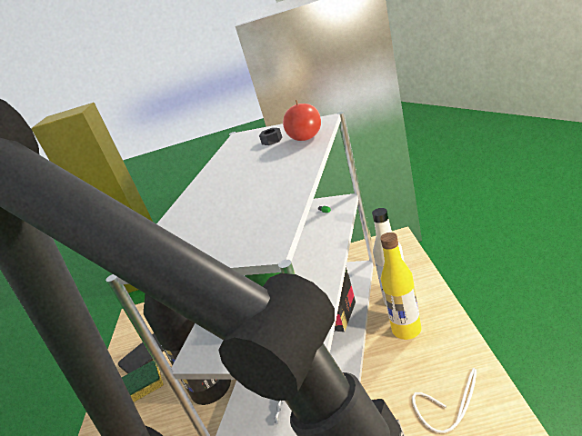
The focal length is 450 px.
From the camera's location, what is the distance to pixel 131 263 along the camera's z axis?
0.35 m

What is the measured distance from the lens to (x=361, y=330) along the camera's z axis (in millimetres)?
942

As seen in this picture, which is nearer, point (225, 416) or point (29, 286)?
point (29, 286)

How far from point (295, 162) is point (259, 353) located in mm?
498

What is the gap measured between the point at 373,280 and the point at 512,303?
47.11 inches

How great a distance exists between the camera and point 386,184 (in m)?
2.34

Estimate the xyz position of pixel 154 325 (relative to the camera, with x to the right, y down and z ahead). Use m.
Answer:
(-0.242, 0.191, 0.801)

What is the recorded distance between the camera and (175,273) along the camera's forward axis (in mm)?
346

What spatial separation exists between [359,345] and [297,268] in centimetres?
21.1

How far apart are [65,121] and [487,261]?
2.26 m

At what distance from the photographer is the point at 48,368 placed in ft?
8.05

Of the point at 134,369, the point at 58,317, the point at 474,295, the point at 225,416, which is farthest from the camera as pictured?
the point at 474,295

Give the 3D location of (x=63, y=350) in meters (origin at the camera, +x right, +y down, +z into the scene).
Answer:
(-0.245, 0.142, 0.488)

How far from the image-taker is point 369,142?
2.21 meters

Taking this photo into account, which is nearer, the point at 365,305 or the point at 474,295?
the point at 365,305

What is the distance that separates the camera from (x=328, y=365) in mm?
362

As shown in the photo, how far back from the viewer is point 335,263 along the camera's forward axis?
0.83 m
